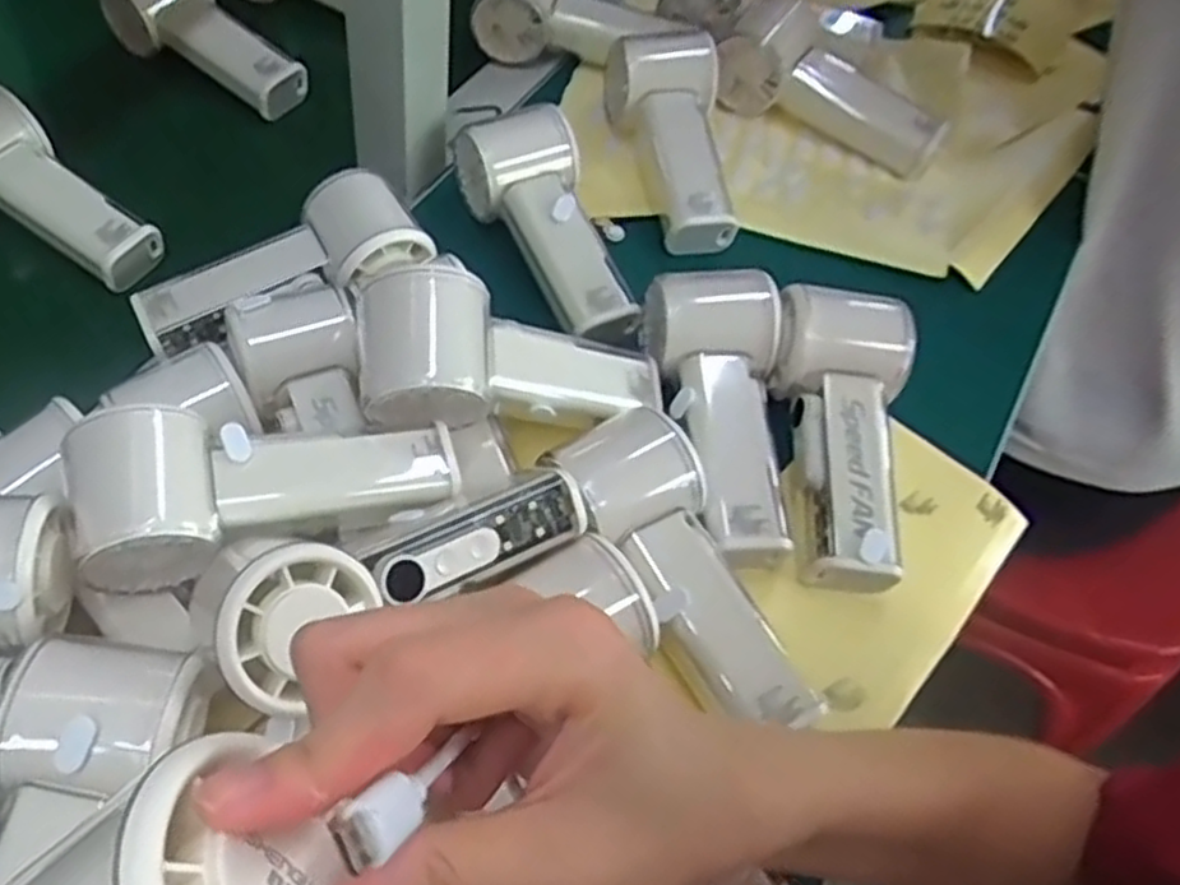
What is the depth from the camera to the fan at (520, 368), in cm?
41.4
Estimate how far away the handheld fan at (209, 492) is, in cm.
36.7
